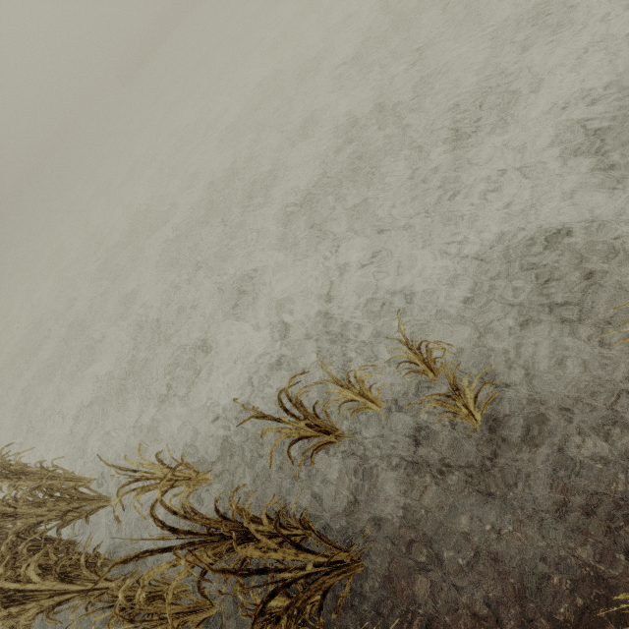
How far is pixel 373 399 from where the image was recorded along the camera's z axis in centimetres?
365

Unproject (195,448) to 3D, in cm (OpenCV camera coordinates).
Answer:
(-202, 227, 531)

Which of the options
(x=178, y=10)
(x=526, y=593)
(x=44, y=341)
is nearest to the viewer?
(x=526, y=593)

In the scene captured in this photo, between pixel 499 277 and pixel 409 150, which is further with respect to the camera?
pixel 409 150

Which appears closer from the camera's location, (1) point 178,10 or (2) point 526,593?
(2) point 526,593

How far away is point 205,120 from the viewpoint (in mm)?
14727

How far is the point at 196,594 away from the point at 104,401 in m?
5.36

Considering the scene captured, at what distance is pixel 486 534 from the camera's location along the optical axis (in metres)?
2.83

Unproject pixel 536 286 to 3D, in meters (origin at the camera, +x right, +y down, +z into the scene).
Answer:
(2.54, -0.32, 3.60)

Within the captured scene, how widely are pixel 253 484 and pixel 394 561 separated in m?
2.09

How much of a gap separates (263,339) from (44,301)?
15.9m

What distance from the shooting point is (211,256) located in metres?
8.17

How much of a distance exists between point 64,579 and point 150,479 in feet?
6.15

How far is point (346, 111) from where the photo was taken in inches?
308

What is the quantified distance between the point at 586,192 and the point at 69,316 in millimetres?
15229

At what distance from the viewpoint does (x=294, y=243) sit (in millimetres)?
6496

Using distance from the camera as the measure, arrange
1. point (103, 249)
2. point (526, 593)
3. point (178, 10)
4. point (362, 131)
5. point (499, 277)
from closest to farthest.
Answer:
1. point (526, 593)
2. point (499, 277)
3. point (362, 131)
4. point (103, 249)
5. point (178, 10)

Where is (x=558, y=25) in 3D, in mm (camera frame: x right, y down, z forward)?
(4077, -4832, 5250)

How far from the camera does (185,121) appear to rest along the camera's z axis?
17062mm

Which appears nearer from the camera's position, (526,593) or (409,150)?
(526,593)

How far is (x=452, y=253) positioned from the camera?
14.4ft
